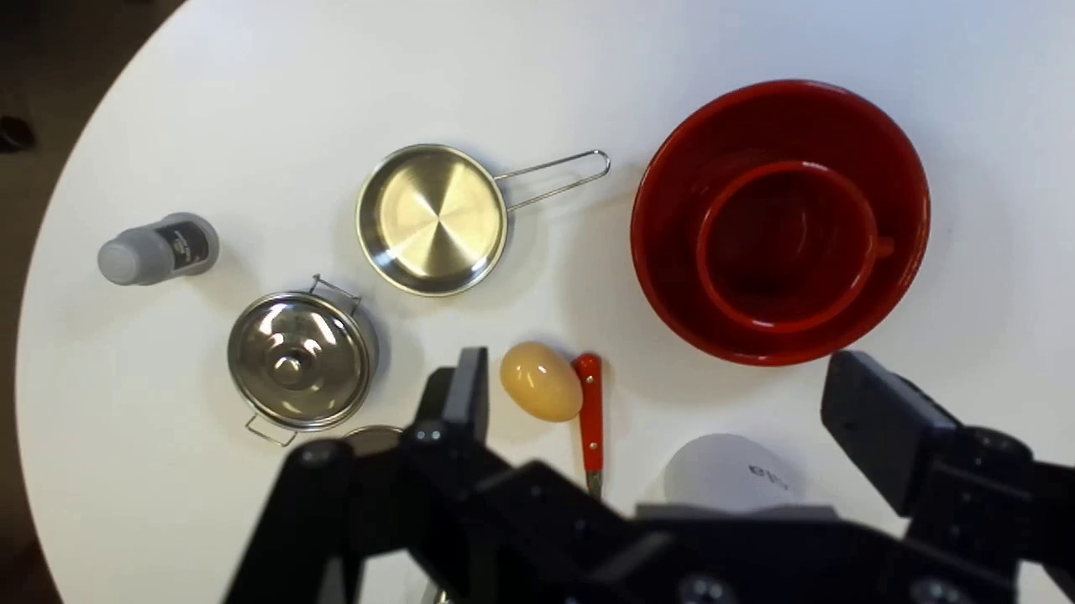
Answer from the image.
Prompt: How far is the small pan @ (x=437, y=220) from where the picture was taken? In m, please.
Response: 0.412 metres

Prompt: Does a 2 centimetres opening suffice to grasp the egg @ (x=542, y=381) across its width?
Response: no

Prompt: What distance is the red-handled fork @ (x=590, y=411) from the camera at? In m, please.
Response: 0.435 metres

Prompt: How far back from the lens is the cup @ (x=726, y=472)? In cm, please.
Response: 39.4 centimetres

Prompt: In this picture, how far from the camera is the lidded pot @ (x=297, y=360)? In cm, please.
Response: 41.5 centimetres

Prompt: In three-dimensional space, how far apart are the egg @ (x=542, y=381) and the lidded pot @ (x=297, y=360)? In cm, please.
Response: 16.6 centimetres

